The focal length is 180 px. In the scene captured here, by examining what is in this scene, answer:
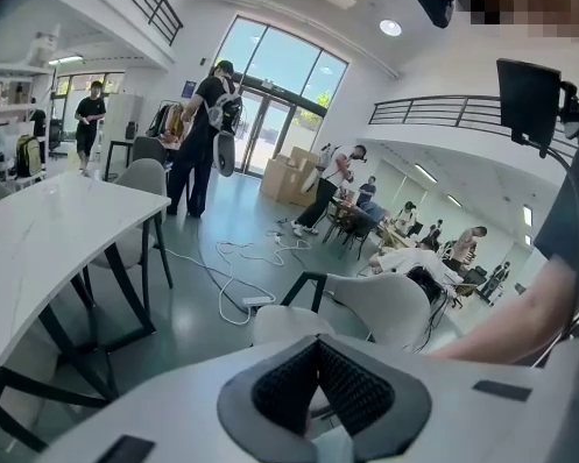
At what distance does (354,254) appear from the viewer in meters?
2.562

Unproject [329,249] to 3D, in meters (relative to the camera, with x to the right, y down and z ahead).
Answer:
(0.556, 0.254, 2.428)

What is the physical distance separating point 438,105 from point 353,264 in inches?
147.08

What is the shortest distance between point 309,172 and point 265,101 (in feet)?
7.917

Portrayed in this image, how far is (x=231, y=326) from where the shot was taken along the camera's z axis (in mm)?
1004

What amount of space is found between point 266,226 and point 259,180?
266.4 cm

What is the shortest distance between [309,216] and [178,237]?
5.705ft

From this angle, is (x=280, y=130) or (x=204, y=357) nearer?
(x=204, y=357)

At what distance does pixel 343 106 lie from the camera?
13.665 ft

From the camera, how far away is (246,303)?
1.159m

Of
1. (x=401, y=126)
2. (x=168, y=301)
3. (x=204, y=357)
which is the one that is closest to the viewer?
(x=204, y=357)

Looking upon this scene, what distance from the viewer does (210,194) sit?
2790 millimetres

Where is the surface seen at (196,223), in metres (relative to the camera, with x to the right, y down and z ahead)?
(-1.058, -0.096, 1.926)

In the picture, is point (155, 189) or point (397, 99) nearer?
point (155, 189)

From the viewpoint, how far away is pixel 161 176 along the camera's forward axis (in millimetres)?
861

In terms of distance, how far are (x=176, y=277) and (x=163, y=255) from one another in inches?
14.07

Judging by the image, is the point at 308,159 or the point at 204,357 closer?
the point at 204,357

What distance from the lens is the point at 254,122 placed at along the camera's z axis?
4.275 meters

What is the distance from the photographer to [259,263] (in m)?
1.676

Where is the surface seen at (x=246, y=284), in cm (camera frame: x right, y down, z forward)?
(-35.4, 42.3, 138.0)

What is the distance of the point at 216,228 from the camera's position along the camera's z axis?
1.973 metres

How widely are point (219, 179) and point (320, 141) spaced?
2.827 metres

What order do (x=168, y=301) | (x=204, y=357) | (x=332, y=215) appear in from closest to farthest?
(x=204, y=357) < (x=168, y=301) < (x=332, y=215)
